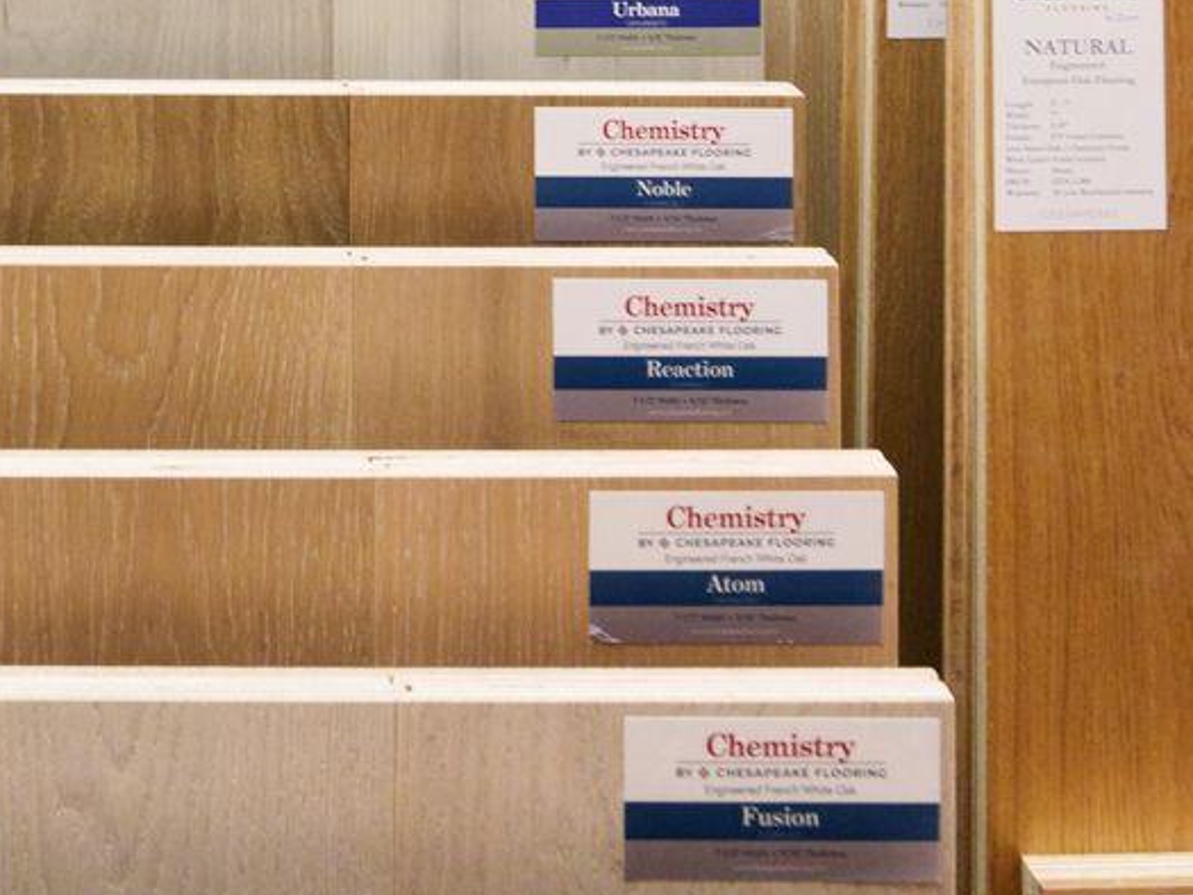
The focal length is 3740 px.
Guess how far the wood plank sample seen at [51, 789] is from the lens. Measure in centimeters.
I'd estimate 131.4 cm.
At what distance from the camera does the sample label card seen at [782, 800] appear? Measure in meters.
Maybe 1.312 m.
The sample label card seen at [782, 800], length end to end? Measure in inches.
Approximately 4.3 in.
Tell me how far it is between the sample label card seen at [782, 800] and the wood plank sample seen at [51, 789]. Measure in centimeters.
~25.7 cm
